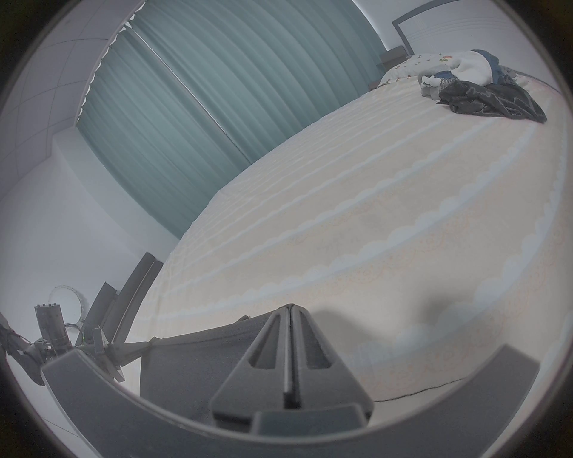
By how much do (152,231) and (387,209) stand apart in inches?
98.80

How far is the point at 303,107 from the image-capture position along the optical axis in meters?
1.12

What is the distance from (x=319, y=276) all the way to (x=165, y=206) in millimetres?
2277

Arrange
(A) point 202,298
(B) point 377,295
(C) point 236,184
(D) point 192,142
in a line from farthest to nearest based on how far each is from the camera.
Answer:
1. (D) point 192,142
2. (C) point 236,184
3. (A) point 202,298
4. (B) point 377,295

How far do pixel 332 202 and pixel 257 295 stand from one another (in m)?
0.15

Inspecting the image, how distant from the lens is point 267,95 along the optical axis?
1.05 meters

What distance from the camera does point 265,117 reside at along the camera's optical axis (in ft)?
3.84

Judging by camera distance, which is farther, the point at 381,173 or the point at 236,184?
the point at 236,184

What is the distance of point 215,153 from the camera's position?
4.444 feet

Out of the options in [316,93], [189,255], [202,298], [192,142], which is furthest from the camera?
[192,142]

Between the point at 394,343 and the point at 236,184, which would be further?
the point at 236,184

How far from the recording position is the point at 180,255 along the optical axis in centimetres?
55.2

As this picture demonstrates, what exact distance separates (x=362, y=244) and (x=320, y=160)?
0.854ft

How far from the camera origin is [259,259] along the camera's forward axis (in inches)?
8.35

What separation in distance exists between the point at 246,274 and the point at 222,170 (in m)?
1.55

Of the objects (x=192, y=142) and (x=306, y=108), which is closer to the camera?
(x=306, y=108)

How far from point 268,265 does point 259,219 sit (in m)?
0.13

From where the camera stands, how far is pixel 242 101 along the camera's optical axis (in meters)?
1.07

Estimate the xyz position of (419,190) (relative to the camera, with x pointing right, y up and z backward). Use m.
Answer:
(0.137, 0.040, -0.126)

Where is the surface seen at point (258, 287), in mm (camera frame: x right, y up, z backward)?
(-32, -68, -174)

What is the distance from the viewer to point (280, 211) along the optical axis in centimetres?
27.1

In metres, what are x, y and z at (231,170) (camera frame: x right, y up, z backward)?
(-0.564, 0.597, -1.475)

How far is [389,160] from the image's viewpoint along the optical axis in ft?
0.61
